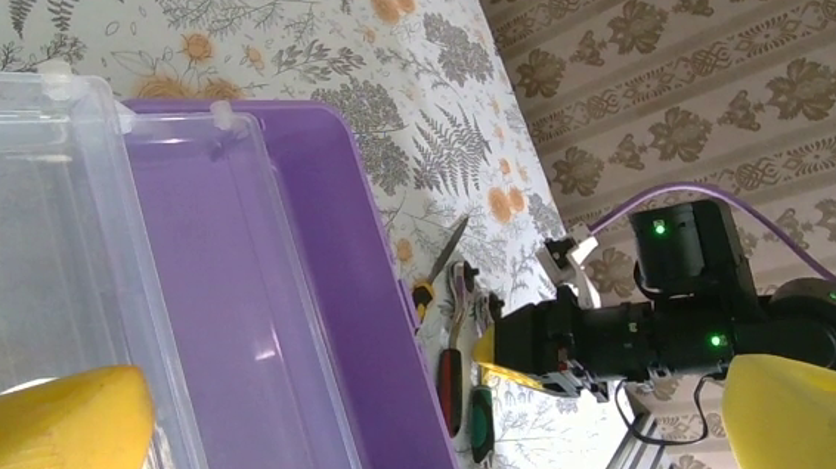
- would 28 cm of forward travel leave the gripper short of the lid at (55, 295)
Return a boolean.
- False
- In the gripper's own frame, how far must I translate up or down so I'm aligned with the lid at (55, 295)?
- Down 9.7 cm
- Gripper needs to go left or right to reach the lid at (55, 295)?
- Left
